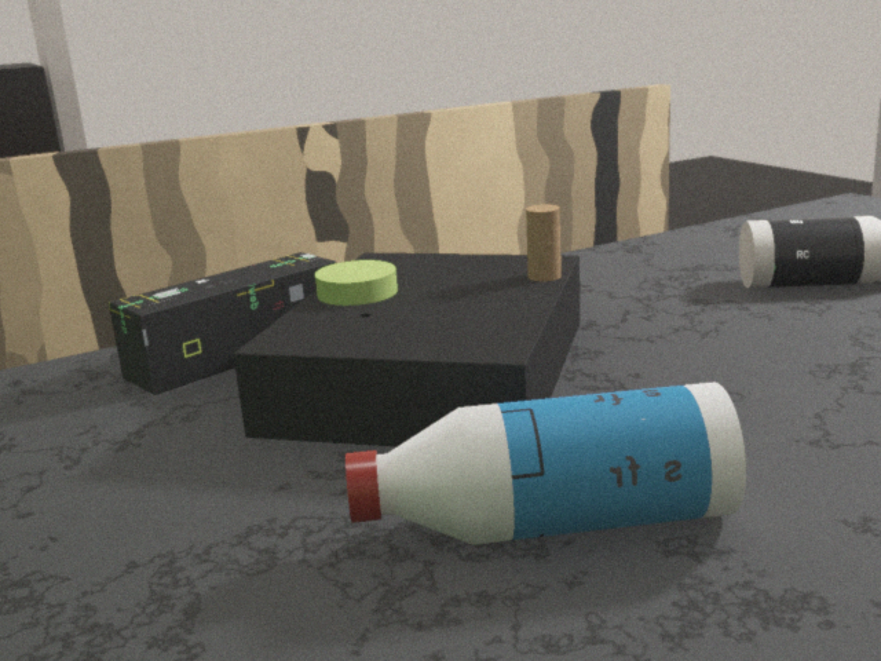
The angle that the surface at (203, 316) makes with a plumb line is 0 degrees.
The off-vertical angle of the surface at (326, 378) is 0 degrees.
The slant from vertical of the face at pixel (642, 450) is 33 degrees.
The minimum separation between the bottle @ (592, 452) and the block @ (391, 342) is 40mm.
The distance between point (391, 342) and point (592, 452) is 166mm.
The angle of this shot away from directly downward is 70 degrees.
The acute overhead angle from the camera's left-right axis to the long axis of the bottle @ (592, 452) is 5 degrees.
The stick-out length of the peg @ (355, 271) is 15mm.
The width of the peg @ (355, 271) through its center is 51mm.
